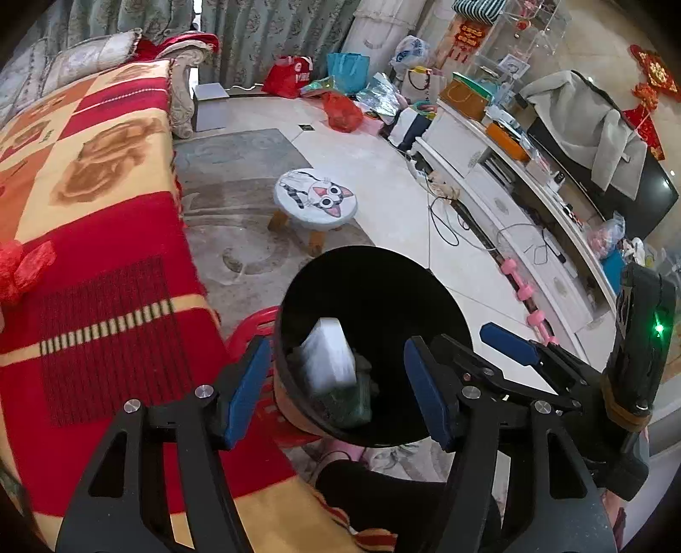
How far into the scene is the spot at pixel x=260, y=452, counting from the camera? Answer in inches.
~5.3 inches
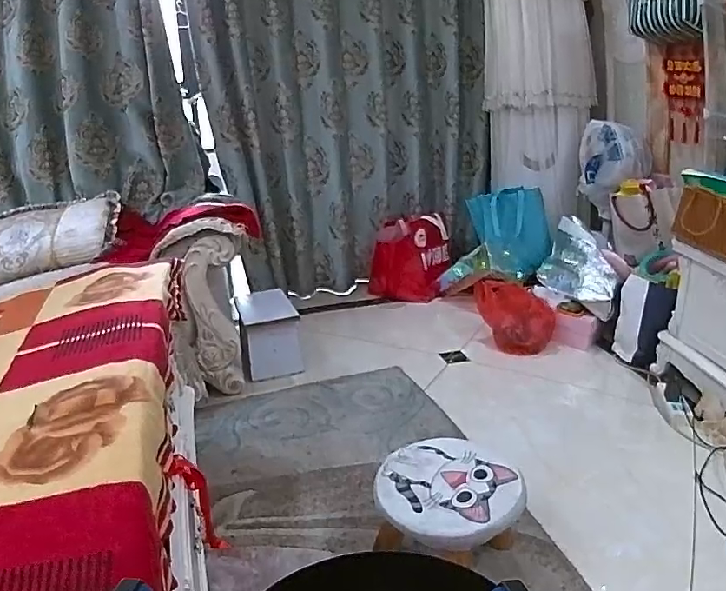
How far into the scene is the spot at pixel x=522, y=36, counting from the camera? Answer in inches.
~78.2 inches
